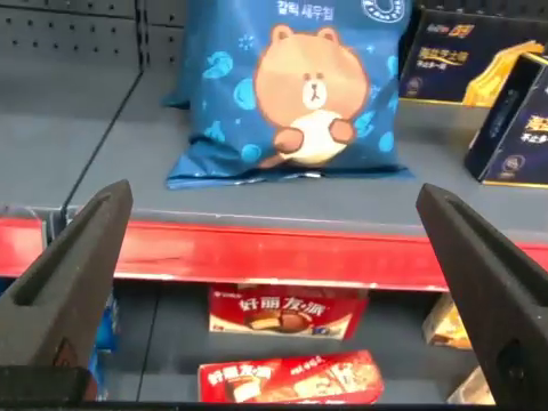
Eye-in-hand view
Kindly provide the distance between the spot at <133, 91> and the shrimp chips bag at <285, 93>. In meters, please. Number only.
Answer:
0.227
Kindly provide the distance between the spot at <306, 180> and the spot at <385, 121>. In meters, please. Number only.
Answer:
0.090
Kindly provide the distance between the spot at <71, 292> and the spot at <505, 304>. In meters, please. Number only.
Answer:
0.093
